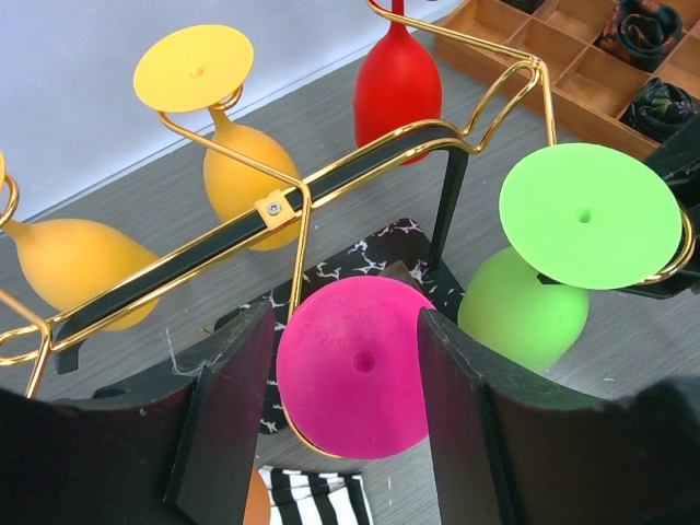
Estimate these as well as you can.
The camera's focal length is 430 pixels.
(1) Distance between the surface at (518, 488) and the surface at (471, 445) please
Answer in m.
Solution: I'd say 0.018 meters.
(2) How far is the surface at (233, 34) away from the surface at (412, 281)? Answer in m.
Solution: About 0.301 meters.
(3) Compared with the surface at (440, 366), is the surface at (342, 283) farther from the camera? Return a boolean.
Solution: true
